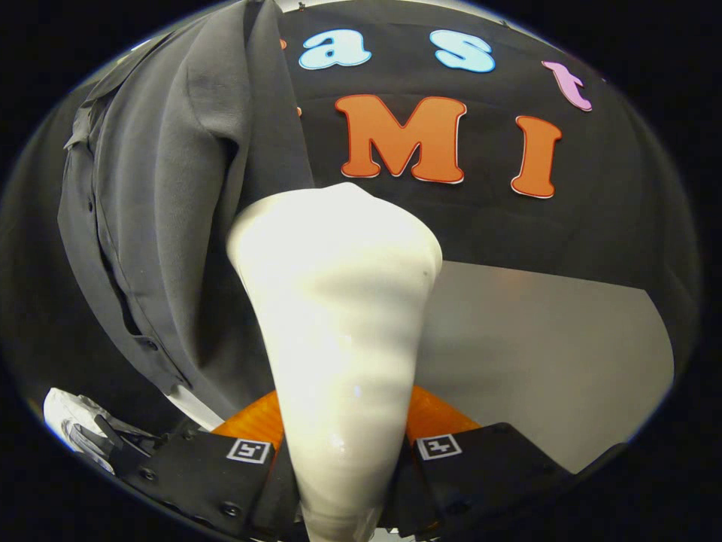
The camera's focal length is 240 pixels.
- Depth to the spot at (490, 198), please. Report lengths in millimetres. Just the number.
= 712
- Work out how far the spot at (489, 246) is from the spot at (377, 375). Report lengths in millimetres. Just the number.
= 888
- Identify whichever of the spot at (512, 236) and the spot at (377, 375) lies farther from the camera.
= spot at (512, 236)
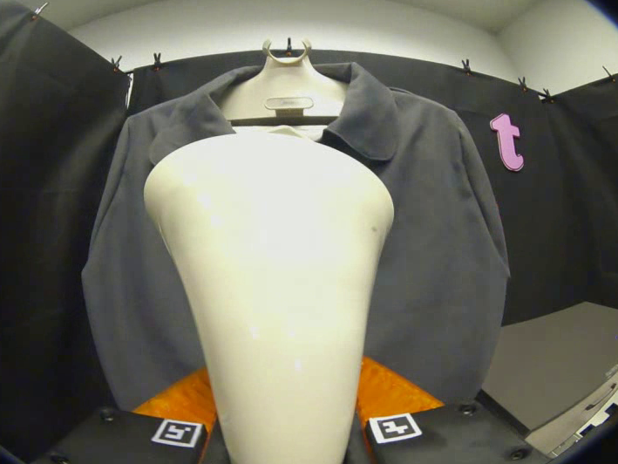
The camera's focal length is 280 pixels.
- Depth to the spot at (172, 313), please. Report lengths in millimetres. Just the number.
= 202
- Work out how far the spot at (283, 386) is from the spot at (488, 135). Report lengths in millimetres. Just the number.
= 1307
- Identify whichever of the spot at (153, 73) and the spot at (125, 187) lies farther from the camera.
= spot at (153, 73)
